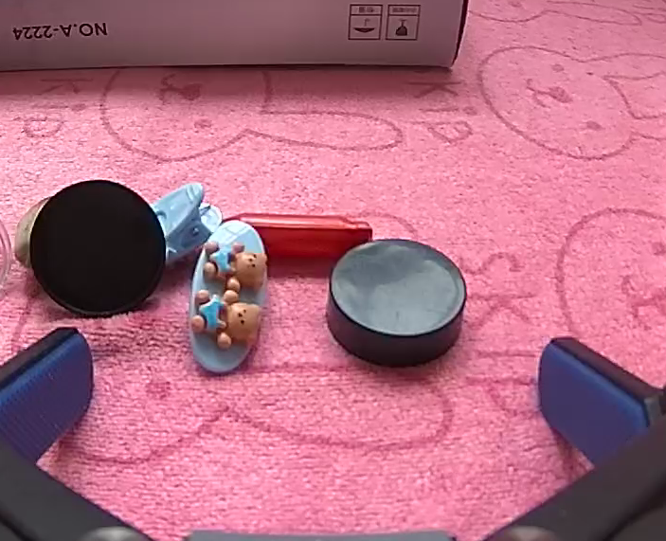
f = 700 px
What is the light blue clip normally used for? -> Holding hair in place
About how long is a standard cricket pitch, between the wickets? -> About 20 metres
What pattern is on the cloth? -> Outlined cartoon animals and lettering
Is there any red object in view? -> Yes, a long red object lies on the cloth.
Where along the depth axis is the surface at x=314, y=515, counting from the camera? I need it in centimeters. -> 13.8
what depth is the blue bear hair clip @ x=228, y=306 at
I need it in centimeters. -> 16.4
